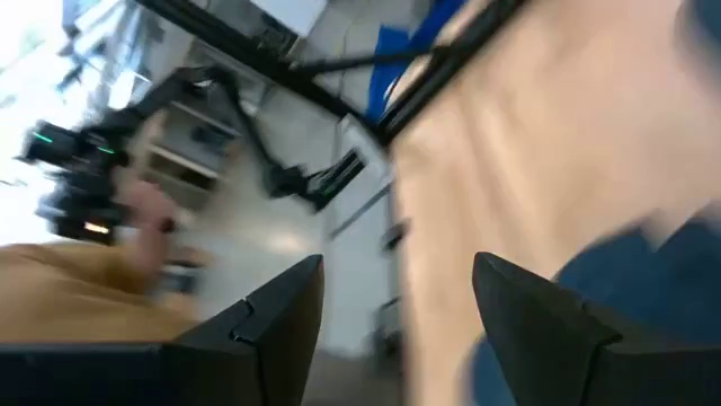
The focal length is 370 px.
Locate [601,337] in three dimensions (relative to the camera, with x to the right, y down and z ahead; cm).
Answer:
(3.9, 2.2, 5.9)

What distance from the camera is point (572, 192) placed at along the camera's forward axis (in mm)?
362

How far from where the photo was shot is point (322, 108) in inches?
26.40

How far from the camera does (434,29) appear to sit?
2318mm

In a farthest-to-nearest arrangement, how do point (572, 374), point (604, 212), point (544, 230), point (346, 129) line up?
1. point (346, 129)
2. point (544, 230)
3. point (604, 212)
4. point (572, 374)

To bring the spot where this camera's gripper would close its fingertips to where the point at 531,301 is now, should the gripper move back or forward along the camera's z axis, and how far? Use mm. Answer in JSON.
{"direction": "back", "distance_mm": 34}

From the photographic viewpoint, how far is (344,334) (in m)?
2.029

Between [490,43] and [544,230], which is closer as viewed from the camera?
[544,230]

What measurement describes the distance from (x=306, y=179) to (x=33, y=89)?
141.72 inches

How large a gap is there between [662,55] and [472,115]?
0.788ft

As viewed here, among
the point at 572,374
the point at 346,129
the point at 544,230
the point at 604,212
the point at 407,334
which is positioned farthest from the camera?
the point at 346,129

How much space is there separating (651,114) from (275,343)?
0.398 metres

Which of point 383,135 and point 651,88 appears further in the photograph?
point 383,135

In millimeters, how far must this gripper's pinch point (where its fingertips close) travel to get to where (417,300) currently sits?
395

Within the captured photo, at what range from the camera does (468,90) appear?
588mm

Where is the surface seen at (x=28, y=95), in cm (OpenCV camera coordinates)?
(-282.5, -92.8, 304.2)

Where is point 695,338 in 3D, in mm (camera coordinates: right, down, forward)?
(192, 77, 208)

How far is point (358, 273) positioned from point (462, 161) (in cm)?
169.7

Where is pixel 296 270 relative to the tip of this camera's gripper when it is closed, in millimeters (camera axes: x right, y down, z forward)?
(-27, -2, -18)

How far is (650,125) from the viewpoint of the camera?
325mm

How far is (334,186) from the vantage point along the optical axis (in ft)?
2.748

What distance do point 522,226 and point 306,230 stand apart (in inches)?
105.25

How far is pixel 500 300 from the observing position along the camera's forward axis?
0.088 metres

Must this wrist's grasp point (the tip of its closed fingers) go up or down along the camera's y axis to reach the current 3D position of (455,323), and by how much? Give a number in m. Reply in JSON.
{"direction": "down", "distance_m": 0.116}

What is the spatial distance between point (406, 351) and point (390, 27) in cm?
240.3

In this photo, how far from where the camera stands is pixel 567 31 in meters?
0.458

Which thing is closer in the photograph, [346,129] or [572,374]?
[572,374]
